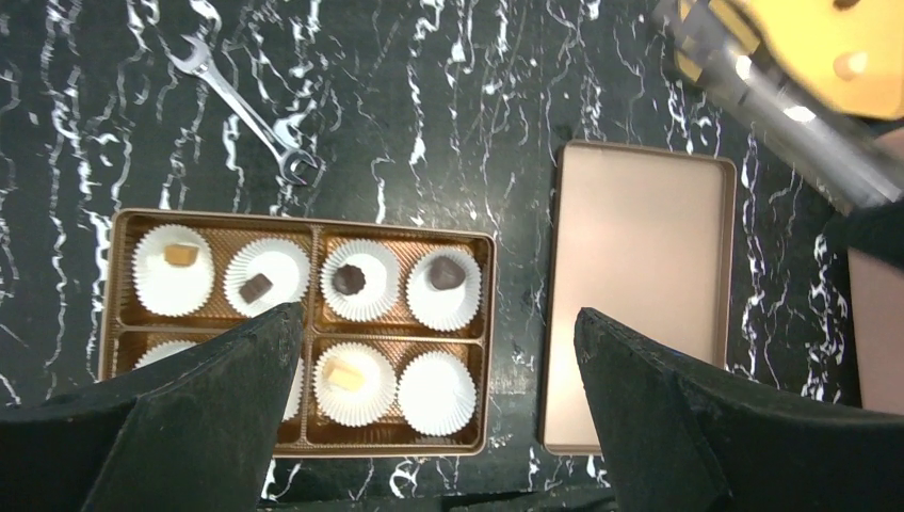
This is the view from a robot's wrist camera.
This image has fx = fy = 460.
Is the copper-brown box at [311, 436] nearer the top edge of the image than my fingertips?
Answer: No
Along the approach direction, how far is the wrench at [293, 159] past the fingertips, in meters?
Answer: 0.275 meters
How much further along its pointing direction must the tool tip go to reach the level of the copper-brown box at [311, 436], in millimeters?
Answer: 56 millimeters
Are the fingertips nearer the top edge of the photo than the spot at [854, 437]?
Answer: Yes
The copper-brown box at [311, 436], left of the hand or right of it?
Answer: Left
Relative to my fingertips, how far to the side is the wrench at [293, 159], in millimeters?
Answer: 142 millimeters to the left
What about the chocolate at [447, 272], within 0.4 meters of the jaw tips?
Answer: Yes
